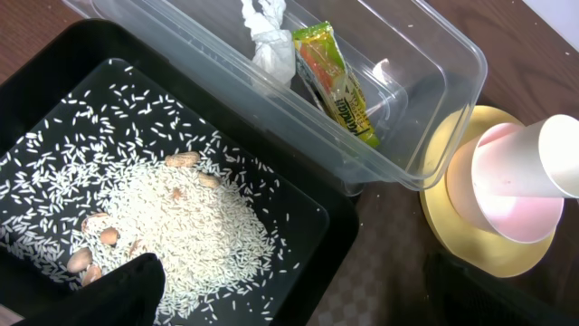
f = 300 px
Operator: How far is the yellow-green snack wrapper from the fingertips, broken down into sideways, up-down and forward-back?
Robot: 0.031 m to the right, 0.029 m up, 0.218 m forward
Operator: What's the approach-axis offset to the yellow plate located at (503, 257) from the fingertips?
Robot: 0.167 m
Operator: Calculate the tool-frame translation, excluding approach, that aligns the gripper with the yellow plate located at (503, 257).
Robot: 0.229 m to the right, 0.156 m down
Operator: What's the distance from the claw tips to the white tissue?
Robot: 0.203 m
